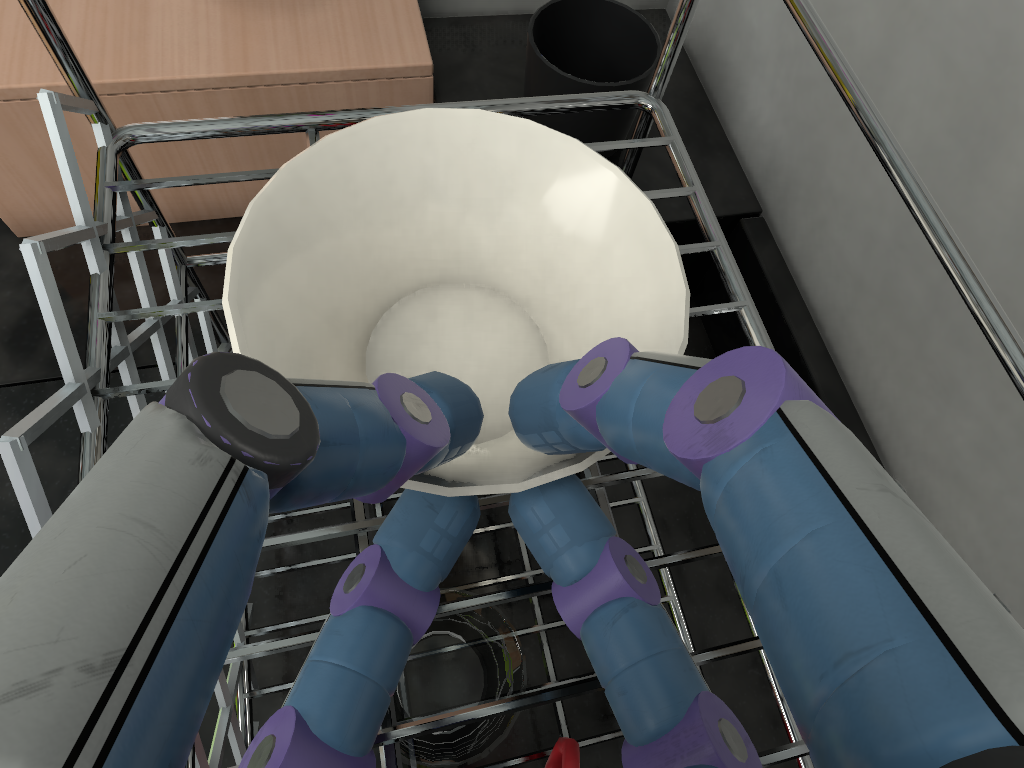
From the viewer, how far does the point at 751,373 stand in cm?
9.6

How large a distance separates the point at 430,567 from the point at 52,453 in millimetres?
403

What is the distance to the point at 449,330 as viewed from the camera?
9.23 inches

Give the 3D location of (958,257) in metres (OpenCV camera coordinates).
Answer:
(0.112, -0.032, 0.164)

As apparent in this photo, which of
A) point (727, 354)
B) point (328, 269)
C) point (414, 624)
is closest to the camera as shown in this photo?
point (727, 354)

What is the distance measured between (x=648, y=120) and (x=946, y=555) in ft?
0.973

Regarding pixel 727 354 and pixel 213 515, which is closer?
pixel 213 515

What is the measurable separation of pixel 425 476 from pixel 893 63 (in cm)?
35.2

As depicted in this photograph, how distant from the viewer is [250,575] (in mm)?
78

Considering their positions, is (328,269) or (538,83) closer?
(328,269)

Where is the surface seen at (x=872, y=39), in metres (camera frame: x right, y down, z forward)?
(0.198, -0.190, 0.358)

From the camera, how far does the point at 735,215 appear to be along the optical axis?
1.541ft

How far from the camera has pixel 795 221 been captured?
0.444 metres

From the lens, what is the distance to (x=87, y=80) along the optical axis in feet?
0.795

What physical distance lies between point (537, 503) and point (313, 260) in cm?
10.5

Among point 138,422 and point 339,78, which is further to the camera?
point 339,78

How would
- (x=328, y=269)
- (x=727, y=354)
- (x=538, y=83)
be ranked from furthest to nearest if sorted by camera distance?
(x=538, y=83)
(x=328, y=269)
(x=727, y=354)

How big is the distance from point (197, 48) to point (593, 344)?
15.17 inches

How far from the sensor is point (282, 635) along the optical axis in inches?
16.03

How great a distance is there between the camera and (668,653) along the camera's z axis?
0.478 ft

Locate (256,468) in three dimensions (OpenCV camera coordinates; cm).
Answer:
(-3.5, 1.1, 8.8)

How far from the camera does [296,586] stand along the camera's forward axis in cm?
42.1

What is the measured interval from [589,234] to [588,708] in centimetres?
31.8
